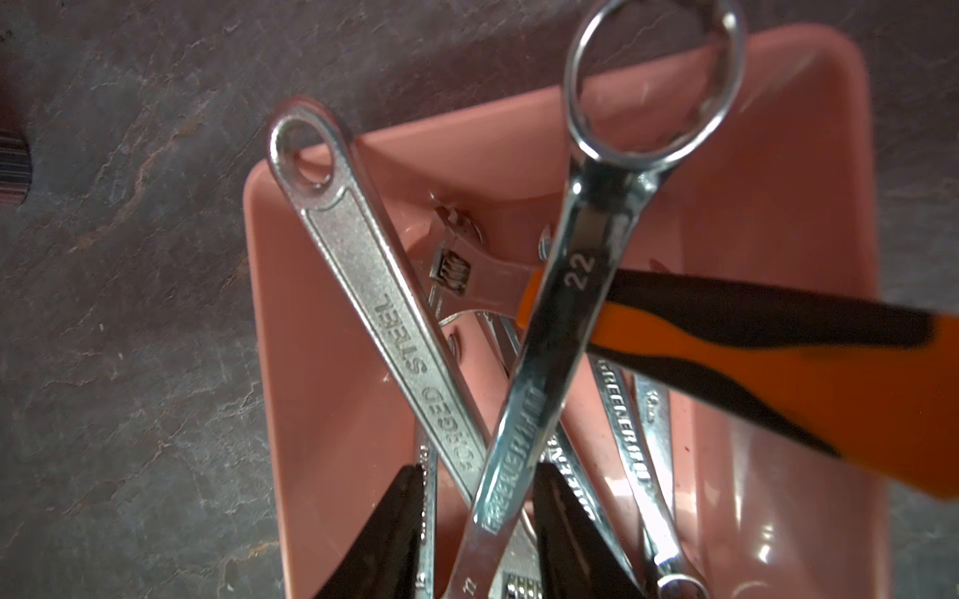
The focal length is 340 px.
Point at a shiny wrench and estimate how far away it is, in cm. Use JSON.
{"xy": [337, 206], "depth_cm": 9.6}
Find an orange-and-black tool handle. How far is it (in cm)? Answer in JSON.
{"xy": [840, 371], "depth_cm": 5.8}
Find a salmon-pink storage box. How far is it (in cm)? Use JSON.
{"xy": [804, 240], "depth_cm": 7.6}
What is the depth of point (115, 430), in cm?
26.8
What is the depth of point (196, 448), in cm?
24.3
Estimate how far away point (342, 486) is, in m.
0.132
